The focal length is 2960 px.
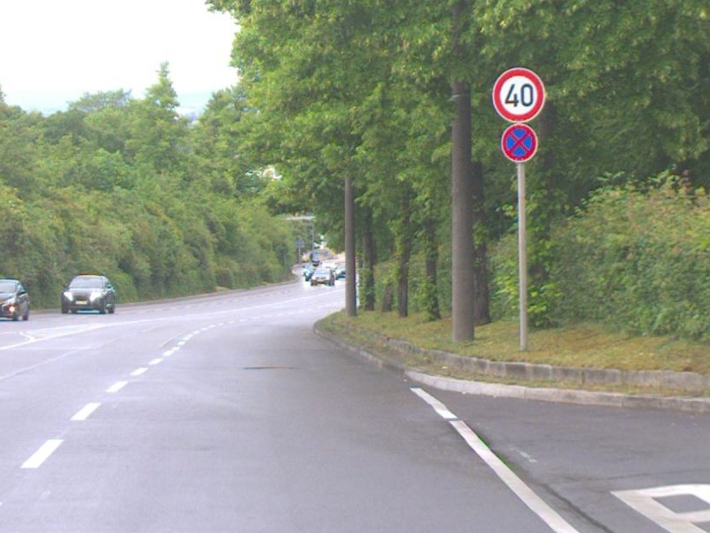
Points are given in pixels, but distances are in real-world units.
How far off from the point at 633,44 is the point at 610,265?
2574mm

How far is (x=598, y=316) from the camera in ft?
124

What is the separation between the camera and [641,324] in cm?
3314

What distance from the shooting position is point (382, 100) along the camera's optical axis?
49086 millimetres

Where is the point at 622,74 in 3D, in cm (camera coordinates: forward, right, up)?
(3426, 308, 219)

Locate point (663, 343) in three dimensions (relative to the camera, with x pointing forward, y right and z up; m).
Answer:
(31.14, 3.23, -0.80)

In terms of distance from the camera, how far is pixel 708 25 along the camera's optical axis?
113 feet

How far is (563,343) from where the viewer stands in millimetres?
34411

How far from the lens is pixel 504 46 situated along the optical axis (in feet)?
115

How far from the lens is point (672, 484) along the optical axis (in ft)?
61.9

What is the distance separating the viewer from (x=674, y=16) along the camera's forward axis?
3476 cm

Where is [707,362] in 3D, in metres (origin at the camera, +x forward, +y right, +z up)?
(27.64, 3.27, -0.88)

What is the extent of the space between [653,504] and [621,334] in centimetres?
1628

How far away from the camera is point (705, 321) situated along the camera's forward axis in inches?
1130
